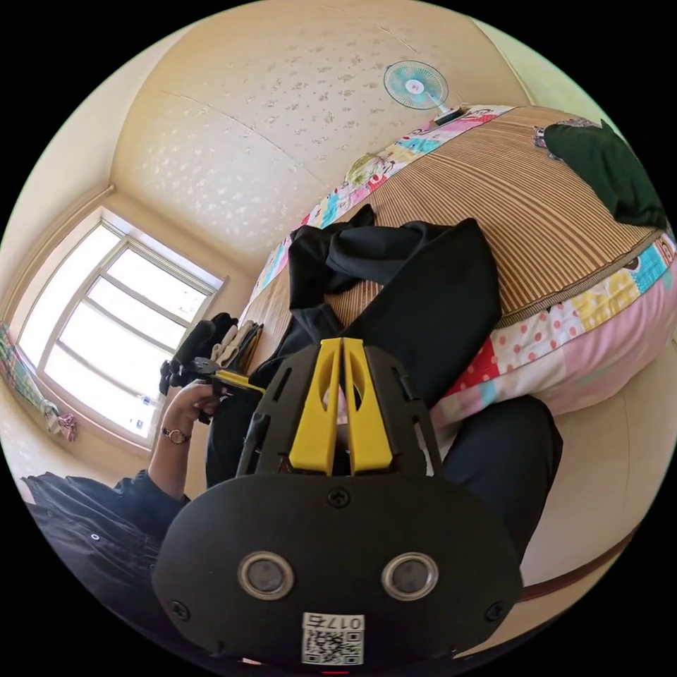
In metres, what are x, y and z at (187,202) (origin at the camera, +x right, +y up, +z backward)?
(-1.472, 1.404, -1.311)

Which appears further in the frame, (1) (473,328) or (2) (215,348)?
(2) (215,348)

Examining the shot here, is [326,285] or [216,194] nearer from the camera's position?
[326,285]

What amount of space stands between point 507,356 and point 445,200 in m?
0.375

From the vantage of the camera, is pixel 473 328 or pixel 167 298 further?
pixel 167 298

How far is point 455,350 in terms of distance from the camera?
0.598 ft

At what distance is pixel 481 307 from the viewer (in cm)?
17.5

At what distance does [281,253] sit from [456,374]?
1518 mm

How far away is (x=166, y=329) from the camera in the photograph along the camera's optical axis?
57.87 inches

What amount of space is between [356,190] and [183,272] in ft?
6.393

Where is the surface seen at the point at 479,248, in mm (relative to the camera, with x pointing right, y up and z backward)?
(182, 123, -196)

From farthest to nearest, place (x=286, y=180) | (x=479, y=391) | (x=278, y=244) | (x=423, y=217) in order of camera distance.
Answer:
(x=278, y=244) > (x=286, y=180) > (x=423, y=217) > (x=479, y=391)

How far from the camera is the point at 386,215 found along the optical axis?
0.492m

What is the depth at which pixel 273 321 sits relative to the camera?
0.737 metres

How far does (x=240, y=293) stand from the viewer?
1.916 metres

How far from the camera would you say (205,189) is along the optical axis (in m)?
1.227

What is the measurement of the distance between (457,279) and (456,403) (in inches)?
5.54

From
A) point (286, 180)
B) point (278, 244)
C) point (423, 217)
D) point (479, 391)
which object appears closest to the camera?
point (479, 391)

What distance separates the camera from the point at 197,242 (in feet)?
5.529

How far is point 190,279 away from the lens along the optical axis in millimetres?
1745

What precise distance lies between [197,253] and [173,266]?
1.036 feet

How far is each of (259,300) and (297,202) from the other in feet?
3.063

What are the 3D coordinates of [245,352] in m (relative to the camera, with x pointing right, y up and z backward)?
(-0.358, -0.028, -0.737)
